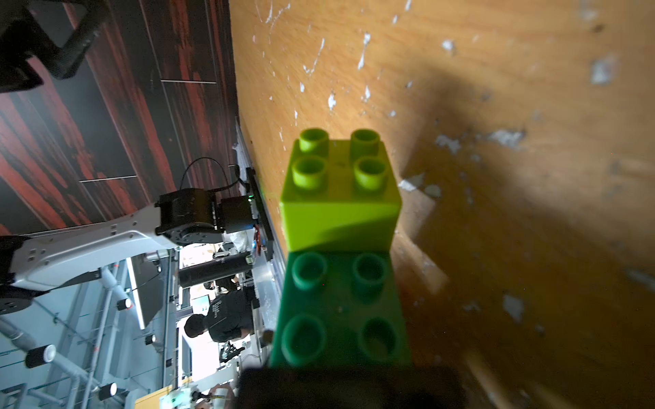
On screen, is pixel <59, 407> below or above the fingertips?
below
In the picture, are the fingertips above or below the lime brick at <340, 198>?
below
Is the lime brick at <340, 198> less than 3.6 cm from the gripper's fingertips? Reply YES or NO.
NO
